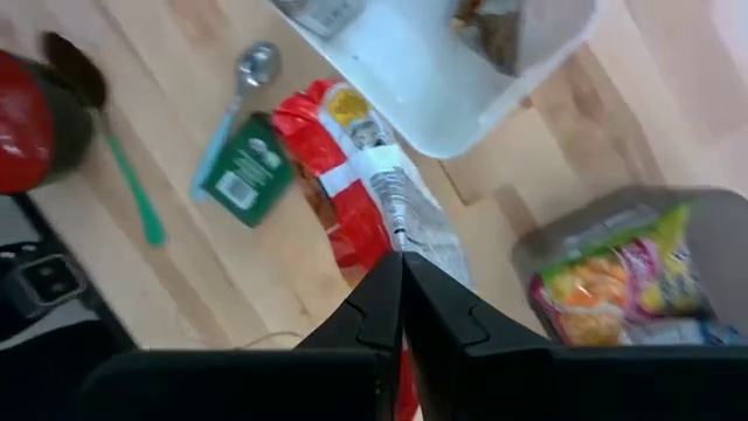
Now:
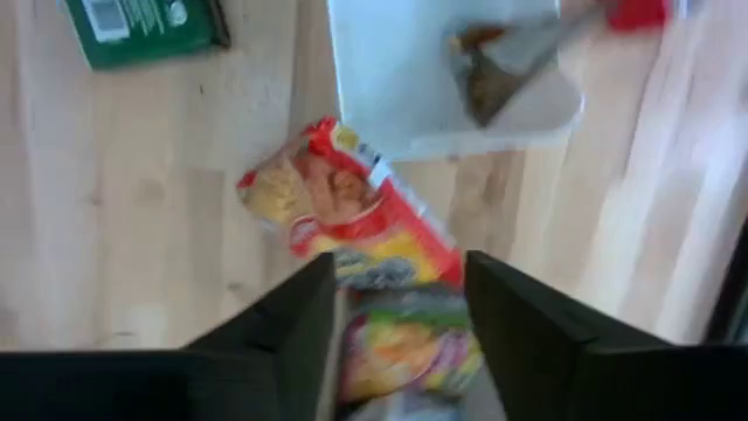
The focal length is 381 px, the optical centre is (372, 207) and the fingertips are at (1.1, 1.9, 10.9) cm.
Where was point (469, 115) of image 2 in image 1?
[498, 70]
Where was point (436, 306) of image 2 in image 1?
[599, 234]
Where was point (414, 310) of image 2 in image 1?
[580, 249]
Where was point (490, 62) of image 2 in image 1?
[489, 16]
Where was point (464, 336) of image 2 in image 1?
[643, 244]
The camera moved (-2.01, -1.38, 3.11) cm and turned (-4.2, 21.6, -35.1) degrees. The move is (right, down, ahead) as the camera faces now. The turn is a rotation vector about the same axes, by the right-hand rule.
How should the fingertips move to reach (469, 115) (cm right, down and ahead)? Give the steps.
Same point in image 1: (498, 70)
Lens distortion: small
Without the rotation = (498, 70) rotated by (4.2, -21.6, 35.1) degrees = (419, 103)
Shift in x = 419 - 469 = -50 px
Pixels from centre = 419 - 372 = 47 px
Depth = (focal length * move right - pixels from centre * move ahead) / shift = (381 * (-2.01) - 47 * 3.11) / (-50) = (-765.81 - 146.17) / (-50) = -911.98 / (-50) = 18.2 cm
Right of the camera = (x - centre x) * depth / focal length = (469 - 372) * 18.2 / 381 = 4.6 cm
Down from the camera = (y - centre y) * depth / focal length = (115 - 207) * 18.2 / 381 = -4.4 cm
From the fingertips = (right, down, depth) - fingertips = (4.6, -4.4, 18.2) - (1.1, 1.9, 10.9) = (3.5, -6.3, 7.3) cm
Between the fingers? no
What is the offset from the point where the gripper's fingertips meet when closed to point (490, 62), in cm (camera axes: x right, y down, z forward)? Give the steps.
Same point in image 1: (489, 16)
Lens distortion: small
Without the rotation = (489, 16) rotated by (4.2, -21.6, 35.1) degrees = (442, 57)
Shift in x = 442 - 490 = -48 px
Pixels from centre = 442 - 372 = 70 px
Depth = (focal length * move right - pixels from centre * move ahead) / shift = (381 * (-2.01) - 70 * 3.11) / (-48) = (-765.81 - 217.7) / (-48) = -983.51 / (-48) = 20.5 cm
Right of the camera = (x - centre x) * depth / focal length = (490 - 372) * 20.5 / 381 = 6.3 cm
Down from the camera = (y - centre y) * depth / focal length = (62 - 207) * 20.5 / 381 = -7.8 cm
From the fingertips = (right, down, depth) - fingertips = (6.3, -7.8, 20.5) - (1.1, 1.9, 10.9) = (5.2, -9.7, 9.6) cm
Between the fingers? no
